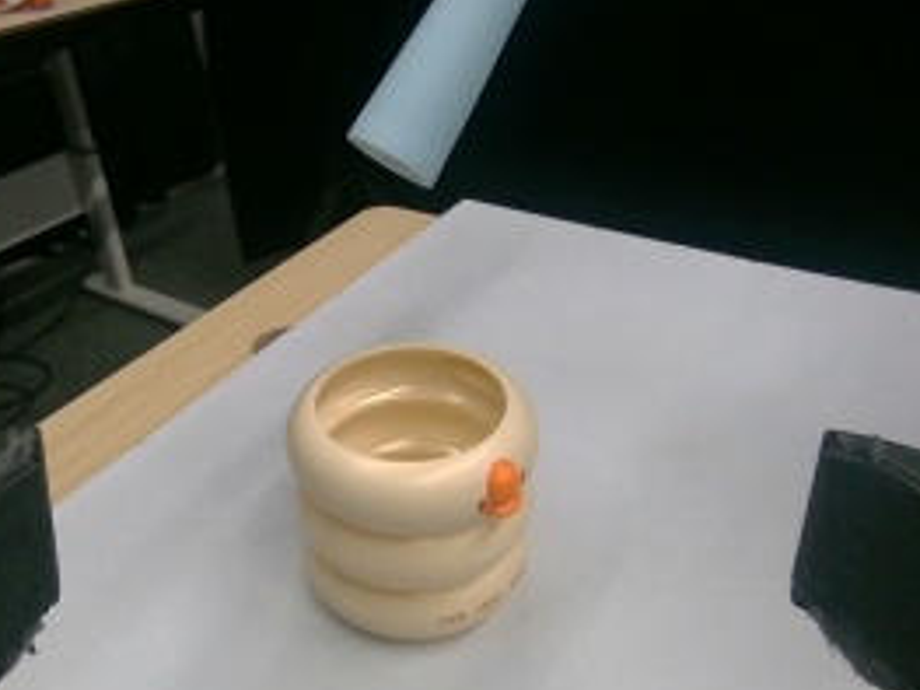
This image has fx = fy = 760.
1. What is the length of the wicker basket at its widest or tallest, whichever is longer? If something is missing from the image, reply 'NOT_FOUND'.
NOT_FOUND
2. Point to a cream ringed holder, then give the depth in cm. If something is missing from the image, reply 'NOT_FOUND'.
(414,492), 27.8 centimeters
